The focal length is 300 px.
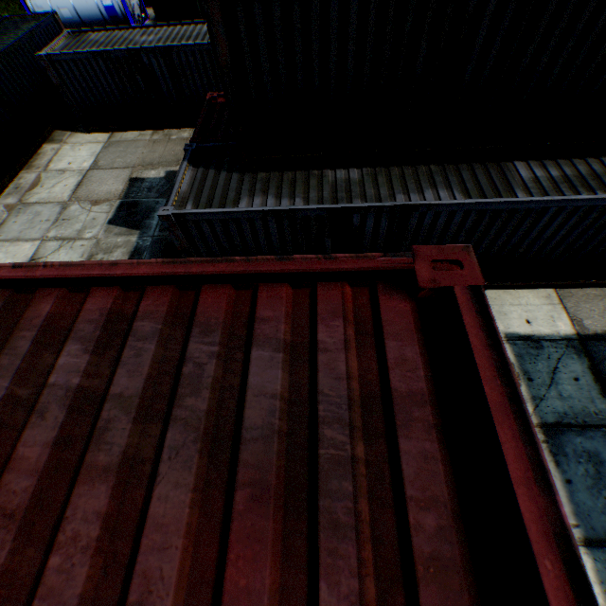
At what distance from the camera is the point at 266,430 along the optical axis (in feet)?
3.87

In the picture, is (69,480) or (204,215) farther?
(204,215)

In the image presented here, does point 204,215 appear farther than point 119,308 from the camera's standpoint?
Yes

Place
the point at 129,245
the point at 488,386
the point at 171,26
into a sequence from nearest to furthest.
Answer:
the point at 488,386 < the point at 129,245 < the point at 171,26

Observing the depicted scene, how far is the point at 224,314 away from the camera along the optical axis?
1.47m

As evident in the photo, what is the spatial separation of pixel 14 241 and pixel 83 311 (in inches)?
506

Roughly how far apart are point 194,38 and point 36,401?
1547 cm

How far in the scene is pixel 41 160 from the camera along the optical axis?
43.4 ft

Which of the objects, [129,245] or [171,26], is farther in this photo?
[171,26]

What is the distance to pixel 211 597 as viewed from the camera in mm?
946

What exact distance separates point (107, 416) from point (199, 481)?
1.59 ft

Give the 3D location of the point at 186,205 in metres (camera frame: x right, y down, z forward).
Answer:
(-2.53, -2.10, 6.54)

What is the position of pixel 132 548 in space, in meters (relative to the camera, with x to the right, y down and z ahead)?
(-0.58, 0.83, 1.02)

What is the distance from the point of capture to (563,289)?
820 centimetres

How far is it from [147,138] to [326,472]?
54.1ft

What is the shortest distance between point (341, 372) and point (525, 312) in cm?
869

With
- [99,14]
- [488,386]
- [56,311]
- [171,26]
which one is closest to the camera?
[488,386]

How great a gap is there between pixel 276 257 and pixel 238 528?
1104 mm

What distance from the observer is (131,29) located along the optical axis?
12.9 m

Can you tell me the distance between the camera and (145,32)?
12.7 meters

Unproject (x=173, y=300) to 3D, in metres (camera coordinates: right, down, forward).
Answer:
(-0.66, -0.01, 1.55)

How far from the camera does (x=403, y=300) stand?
1453mm

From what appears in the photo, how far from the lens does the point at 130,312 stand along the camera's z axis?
1.54 metres
